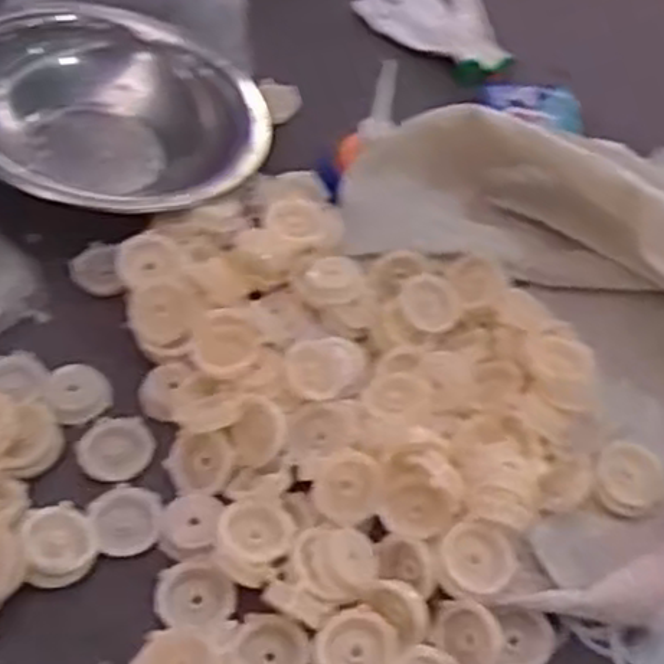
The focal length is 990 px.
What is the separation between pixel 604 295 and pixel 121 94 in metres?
0.545

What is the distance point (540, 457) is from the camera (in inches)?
31.03

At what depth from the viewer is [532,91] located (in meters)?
1.087

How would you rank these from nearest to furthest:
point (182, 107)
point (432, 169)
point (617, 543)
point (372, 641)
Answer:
point (372, 641)
point (617, 543)
point (432, 169)
point (182, 107)

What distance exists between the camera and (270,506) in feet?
2.528

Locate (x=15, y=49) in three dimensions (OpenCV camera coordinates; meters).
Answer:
(-0.319, -0.284, 0.996)

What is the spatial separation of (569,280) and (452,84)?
33.2cm

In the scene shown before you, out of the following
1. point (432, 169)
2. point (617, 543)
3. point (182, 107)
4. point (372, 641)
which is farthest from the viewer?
point (182, 107)

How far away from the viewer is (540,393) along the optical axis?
2.679ft

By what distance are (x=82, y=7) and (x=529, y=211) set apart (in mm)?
523

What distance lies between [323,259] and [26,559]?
13.63 inches

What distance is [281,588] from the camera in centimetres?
71.1

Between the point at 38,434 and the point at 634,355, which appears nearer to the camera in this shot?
the point at 38,434

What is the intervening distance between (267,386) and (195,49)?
0.430m

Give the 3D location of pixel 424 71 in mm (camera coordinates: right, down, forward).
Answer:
(109, -309, 1159)

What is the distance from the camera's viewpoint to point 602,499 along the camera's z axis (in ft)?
2.598

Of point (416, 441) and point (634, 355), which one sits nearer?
point (416, 441)

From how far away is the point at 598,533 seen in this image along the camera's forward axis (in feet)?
2.585

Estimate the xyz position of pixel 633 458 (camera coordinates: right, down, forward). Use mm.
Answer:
(243, 102, 802)

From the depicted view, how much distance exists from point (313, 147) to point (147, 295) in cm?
28.0

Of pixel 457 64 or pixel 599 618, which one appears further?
pixel 457 64

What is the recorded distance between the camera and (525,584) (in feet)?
2.513

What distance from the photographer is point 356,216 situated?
3.086 feet
